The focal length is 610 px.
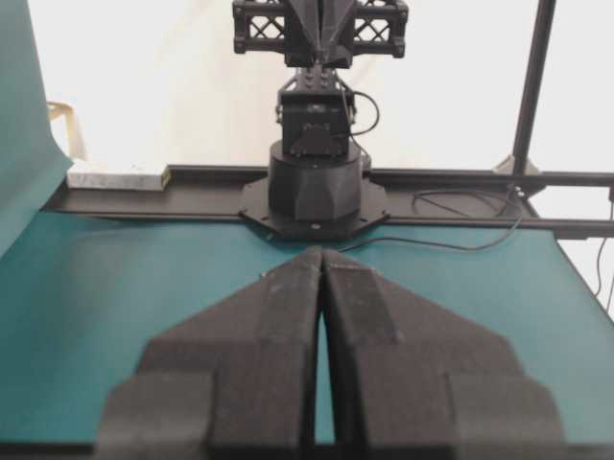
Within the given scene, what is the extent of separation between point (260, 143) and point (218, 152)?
9.2 cm

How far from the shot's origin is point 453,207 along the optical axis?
894 mm

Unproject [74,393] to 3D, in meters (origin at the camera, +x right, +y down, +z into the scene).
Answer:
(-0.201, 0.151, 0.550)

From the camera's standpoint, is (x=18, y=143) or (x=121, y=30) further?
(x=121, y=30)

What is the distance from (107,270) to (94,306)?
7.4 centimetres

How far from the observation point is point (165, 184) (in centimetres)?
96.0

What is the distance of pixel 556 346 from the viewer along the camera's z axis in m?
0.610

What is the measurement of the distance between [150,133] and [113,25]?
22.1 centimetres

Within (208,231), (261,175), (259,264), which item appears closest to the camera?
(259,264)

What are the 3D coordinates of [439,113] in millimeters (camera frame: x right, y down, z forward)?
(280, -222, 1190)

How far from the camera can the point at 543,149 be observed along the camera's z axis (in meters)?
1.190

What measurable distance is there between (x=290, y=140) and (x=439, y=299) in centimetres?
26.7

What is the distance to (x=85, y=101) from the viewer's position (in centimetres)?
122.3

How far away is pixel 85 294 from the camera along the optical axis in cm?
69.1

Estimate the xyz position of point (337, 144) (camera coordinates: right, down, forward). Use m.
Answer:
(0.051, -0.104, 0.763)

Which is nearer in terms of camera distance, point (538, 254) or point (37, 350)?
point (37, 350)

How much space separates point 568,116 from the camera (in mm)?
1150

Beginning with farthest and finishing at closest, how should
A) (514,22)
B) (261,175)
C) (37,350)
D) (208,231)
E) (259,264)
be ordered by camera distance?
(514,22), (261,175), (208,231), (259,264), (37,350)

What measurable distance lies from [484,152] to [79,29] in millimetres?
823

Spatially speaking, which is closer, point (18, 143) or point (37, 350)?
point (37, 350)

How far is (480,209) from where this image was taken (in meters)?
0.888

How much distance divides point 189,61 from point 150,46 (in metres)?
0.078

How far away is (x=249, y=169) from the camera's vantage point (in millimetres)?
988
